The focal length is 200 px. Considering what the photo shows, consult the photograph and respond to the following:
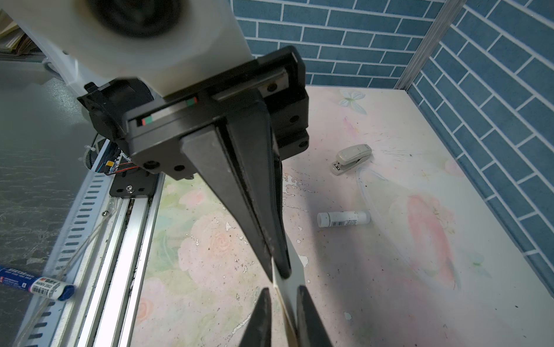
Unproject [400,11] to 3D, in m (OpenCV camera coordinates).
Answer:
(0.342, -0.415, 0.562)

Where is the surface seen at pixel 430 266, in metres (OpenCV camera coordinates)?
(0.284, 0.160, 0.353)

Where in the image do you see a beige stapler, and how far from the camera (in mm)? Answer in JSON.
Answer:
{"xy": [351, 159], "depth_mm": 422}

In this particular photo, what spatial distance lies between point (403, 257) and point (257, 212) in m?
0.38

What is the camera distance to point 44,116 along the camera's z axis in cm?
43.7

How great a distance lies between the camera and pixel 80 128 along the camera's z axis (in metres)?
0.44

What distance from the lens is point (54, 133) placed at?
421mm

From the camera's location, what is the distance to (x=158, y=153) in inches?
4.19

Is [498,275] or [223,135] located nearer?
[223,135]

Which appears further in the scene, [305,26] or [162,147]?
[305,26]

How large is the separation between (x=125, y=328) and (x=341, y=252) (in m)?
0.34

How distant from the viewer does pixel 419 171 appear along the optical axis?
483 mm

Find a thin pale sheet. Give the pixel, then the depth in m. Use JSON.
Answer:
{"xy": [288, 287], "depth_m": 0.098}

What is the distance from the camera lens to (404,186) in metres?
0.45

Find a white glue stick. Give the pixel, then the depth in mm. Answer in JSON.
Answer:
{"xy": [344, 219], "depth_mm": 362}

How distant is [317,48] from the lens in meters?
0.61

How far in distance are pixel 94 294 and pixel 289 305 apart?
1.133ft

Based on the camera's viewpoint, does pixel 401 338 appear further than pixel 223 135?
Yes

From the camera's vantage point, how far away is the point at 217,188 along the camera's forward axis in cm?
9.7

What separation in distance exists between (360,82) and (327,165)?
41.9cm
